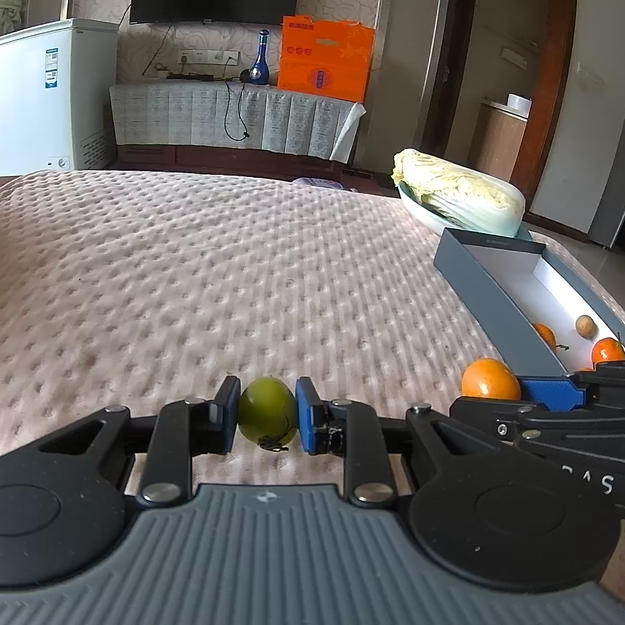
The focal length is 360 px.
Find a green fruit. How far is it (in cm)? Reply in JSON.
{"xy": [268, 417], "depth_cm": 13.6}
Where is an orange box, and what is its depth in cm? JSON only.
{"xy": [323, 57], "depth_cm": 133.4}
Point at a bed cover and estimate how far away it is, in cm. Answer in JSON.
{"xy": [72, 293], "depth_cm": 24.8}
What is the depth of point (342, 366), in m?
0.22
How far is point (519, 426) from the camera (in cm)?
11.5
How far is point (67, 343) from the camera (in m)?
0.21
